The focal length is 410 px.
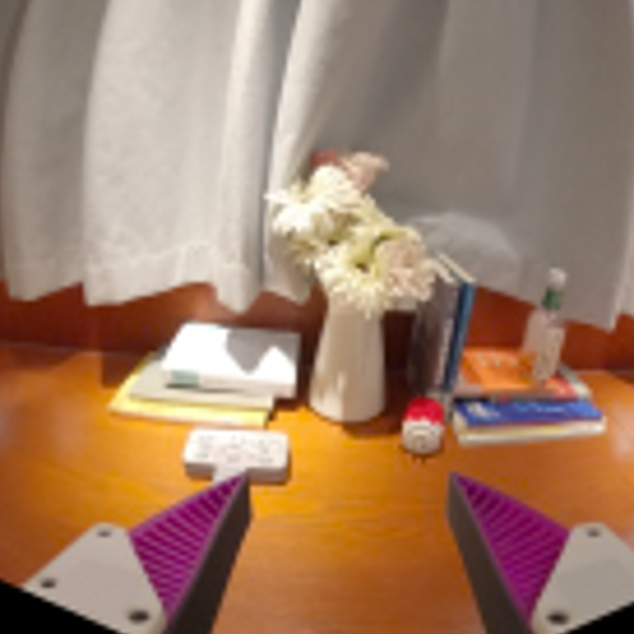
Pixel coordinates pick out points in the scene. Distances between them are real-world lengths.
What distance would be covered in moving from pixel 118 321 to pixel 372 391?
21.25 inches

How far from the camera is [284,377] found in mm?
636

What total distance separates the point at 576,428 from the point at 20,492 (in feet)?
2.899

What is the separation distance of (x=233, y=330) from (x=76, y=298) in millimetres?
378

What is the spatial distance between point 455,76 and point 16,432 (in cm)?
95.6

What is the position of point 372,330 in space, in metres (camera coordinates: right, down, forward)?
(0.082, 0.020, 0.601)

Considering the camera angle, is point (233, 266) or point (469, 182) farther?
point (469, 182)

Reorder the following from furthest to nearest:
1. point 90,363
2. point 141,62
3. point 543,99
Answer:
point 90,363
point 543,99
point 141,62

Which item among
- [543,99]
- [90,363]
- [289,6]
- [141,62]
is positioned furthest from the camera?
[90,363]

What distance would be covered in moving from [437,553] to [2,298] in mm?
1062

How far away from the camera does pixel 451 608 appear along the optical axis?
0.318 metres

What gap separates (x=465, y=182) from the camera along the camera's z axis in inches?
25.74

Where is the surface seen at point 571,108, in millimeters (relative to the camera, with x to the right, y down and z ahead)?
(438, -370, 533)

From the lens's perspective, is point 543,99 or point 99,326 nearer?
point 543,99

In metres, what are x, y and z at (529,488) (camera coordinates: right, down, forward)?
(0.295, 0.240, 0.473)

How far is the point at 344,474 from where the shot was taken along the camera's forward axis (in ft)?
1.701

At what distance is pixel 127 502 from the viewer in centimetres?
44.2

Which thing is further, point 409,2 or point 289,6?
point 409,2

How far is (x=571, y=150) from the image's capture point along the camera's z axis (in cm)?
55.9

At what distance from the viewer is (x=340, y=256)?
494mm

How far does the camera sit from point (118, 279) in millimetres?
592

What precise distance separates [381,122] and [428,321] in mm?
336

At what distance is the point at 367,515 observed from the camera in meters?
0.450
